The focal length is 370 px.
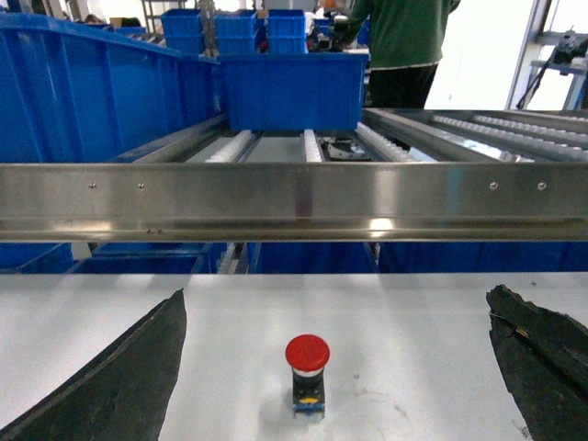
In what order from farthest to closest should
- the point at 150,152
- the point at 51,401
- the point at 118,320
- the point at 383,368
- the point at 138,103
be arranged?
the point at 138,103 → the point at 150,152 → the point at 118,320 → the point at 383,368 → the point at 51,401

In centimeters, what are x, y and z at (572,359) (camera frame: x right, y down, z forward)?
(5.3, 2.6, 7.2)

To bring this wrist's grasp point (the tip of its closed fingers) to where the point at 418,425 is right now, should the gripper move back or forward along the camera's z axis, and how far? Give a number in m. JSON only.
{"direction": "forward", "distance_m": 0.233}

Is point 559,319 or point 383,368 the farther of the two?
point 383,368

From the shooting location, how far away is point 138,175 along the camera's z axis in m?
0.41

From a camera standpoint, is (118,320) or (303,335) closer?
(303,335)

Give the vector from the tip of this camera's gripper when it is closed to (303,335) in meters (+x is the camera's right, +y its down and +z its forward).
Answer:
(-0.006, 0.072, 0.231)

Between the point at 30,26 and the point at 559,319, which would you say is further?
the point at 30,26

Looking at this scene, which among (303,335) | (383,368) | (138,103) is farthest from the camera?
(138,103)

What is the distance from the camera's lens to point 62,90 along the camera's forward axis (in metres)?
0.45

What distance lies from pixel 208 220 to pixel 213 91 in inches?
25.12

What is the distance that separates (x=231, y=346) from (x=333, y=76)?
0.68 m

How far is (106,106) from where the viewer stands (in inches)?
20.79

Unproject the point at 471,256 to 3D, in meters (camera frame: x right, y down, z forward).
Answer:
(0.378, 0.061, 0.821)

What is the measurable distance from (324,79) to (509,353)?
0.86 meters

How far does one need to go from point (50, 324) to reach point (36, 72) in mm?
295

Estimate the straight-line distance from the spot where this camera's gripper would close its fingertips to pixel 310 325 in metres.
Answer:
0.35

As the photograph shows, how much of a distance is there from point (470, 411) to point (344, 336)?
144 mm

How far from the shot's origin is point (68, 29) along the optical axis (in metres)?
0.43

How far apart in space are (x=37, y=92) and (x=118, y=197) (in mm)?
163

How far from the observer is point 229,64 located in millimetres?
854

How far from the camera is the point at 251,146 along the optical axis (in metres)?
0.84

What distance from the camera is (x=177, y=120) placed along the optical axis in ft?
2.62

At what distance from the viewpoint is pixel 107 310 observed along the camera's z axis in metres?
0.47

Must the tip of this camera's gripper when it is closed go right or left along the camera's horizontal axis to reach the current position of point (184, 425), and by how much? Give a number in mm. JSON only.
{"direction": "left", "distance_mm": 113}

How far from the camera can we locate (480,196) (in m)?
0.43

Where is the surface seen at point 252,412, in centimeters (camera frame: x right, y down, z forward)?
(-4.5, 17.1, 34.4)
